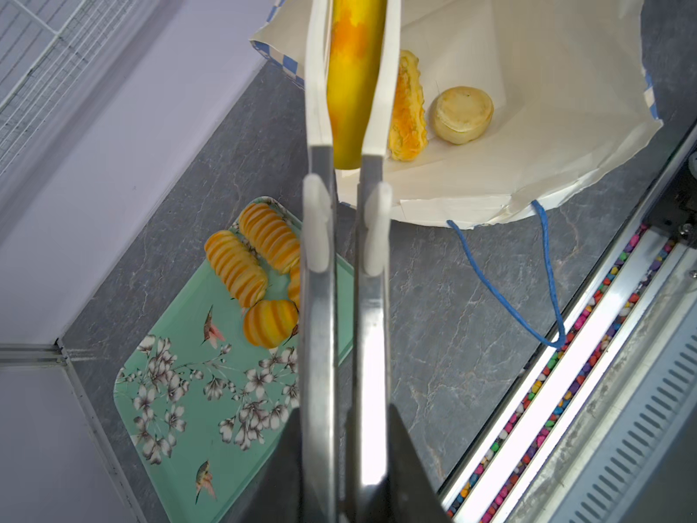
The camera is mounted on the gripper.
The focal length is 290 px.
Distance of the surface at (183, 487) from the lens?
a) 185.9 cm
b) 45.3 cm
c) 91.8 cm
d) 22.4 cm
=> b
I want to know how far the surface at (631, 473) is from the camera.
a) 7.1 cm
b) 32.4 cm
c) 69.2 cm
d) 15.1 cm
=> b
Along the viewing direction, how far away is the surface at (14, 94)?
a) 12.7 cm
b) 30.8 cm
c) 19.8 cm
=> b
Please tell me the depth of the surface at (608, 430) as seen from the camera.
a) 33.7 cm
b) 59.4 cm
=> a
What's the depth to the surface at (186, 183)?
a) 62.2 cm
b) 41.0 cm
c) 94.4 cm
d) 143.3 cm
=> a
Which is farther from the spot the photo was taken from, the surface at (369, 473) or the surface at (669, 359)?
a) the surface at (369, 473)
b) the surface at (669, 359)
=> b
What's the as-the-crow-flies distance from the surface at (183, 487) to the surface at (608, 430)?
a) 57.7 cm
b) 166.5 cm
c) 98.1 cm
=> a
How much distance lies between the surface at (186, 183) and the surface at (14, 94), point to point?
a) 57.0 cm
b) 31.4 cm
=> b
